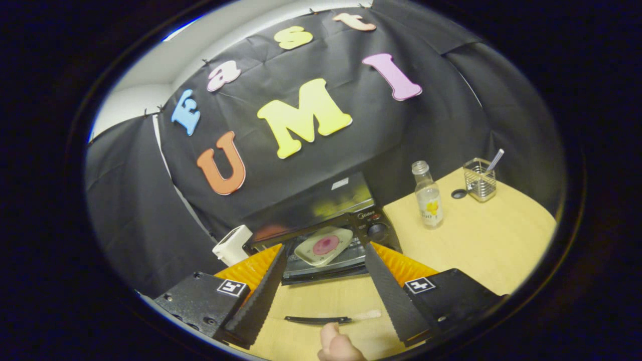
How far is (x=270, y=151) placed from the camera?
0.68 m

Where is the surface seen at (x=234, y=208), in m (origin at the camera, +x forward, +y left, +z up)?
(0.772, 0.481, -0.149)

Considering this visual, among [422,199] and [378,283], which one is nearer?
[378,283]

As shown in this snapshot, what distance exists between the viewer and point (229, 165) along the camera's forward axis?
2.315ft

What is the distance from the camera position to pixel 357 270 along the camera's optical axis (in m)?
0.32

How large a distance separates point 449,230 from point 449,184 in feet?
0.93

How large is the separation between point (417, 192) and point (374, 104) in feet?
1.52

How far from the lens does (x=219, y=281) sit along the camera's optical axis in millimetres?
64

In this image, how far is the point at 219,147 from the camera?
26.83 inches

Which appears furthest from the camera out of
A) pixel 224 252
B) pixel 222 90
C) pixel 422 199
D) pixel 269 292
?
pixel 222 90

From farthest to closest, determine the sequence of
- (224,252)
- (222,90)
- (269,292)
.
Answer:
(222,90)
(224,252)
(269,292)

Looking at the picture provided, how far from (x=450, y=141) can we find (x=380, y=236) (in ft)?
2.18

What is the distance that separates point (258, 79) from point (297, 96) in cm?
25.4

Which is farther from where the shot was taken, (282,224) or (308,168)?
(308,168)

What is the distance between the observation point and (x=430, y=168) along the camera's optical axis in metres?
0.61

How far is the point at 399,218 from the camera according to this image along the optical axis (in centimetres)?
48.1

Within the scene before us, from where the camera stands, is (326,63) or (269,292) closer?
(269,292)

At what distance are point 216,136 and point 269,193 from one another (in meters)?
0.45

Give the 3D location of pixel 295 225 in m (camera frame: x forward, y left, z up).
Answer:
(0.339, 0.060, -0.103)

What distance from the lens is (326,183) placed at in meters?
0.70

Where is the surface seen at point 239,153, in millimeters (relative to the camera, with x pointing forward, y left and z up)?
(690, 403, 167)

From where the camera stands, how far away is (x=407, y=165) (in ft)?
2.06

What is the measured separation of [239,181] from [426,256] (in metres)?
0.81
